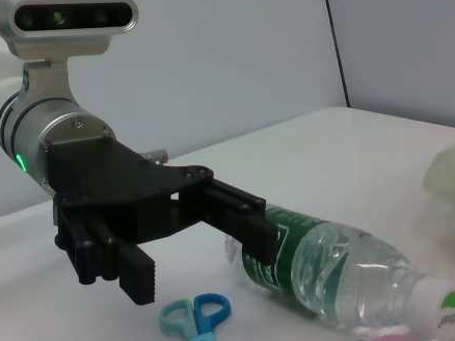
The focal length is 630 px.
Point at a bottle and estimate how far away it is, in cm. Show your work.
Location: (348, 277)
Edges: (327, 318), (369, 235)
Apparent size = √((369 - 327)² + (318 - 235)²) = 93 px
True size ≈ 5.9 cm
Distance from the camera = focal length · true size / apparent size = 630 · 5.9 / 93 = 40.0 cm
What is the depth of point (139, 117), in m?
0.900
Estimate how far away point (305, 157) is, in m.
0.761
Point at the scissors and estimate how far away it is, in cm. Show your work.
Location: (196, 326)
Edges: (159, 322), (220, 322)
Apparent size = 220 - 159 = 61 px
True size ≈ 4.5 cm
Distance from the camera = focal length · true size / apparent size = 630 · 4.5 / 61 = 46.5 cm
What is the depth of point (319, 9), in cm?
93.8
